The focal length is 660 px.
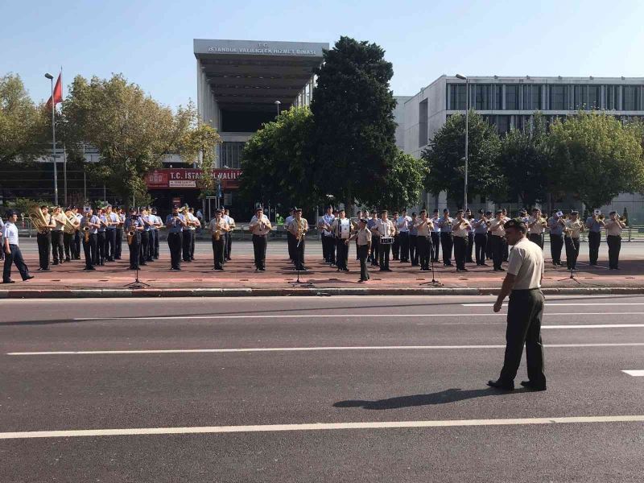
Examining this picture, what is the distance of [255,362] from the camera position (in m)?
8.06

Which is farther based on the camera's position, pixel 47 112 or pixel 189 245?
pixel 47 112

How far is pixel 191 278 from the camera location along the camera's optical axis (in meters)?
17.7

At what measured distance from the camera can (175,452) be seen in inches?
197

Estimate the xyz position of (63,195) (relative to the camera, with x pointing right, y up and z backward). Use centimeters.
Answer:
(-2372, 424, -6016)

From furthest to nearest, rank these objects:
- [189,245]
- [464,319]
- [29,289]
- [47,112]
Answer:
[47,112] → [189,245] → [29,289] → [464,319]

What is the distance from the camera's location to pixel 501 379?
6.89 m

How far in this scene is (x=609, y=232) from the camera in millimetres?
22203

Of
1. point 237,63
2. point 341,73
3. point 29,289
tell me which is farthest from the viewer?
point 237,63

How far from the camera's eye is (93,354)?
8.51m

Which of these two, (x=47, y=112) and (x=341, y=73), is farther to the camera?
(x=47, y=112)

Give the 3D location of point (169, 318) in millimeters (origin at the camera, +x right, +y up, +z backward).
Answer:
(-2742, -1382, -11797)

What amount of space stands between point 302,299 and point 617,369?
8.13 m

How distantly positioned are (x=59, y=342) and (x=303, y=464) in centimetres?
577

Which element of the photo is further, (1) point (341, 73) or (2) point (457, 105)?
(2) point (457, 105)

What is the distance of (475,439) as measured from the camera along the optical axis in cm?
536

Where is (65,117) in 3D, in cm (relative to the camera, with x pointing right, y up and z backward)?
(-1970, 950, -5044)

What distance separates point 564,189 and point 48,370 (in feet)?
193

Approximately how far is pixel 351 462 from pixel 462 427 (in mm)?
1270

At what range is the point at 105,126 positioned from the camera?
46.2 meters

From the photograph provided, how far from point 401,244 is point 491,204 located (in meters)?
51.4

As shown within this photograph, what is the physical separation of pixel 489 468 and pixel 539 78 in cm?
7900

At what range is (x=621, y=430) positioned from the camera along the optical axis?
18.3 feet
